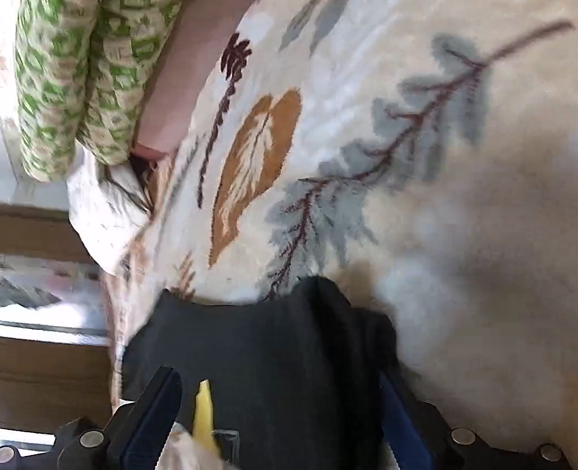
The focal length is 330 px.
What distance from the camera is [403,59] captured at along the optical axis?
0.13 meters

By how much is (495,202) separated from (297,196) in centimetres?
10.1

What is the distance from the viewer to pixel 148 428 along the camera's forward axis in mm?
74

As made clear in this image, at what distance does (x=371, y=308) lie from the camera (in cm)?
12.7

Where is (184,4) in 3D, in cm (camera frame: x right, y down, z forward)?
(-11.7, -28.0, 31.1)

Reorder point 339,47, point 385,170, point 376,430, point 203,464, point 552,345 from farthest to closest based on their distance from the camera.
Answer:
1. point 203,464
2. point 339,47
3. point 385,170
4. point 376,430
5. point 552,345

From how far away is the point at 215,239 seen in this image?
296 millimetres

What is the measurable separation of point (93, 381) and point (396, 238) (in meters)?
1.46

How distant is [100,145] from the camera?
1.605 feet

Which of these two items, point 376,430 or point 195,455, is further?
point 195,455

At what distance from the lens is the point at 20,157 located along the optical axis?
97.1 cm

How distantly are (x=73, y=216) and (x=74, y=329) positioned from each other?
64.4cm

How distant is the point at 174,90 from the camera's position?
17.70 inches

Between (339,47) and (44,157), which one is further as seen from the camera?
(44,157)

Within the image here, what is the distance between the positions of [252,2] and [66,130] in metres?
0.31

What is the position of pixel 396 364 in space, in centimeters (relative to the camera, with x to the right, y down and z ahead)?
(3.9, 4.5, 10.8)

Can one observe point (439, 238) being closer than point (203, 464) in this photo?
Yes

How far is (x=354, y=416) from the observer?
101mm

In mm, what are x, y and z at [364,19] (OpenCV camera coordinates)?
(44, -127, 161)

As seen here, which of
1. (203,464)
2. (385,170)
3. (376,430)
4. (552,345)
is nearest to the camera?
(552,345)

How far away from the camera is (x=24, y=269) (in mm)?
1100

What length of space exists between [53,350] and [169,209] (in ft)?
3.60

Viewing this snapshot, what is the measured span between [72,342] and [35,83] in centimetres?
122.6
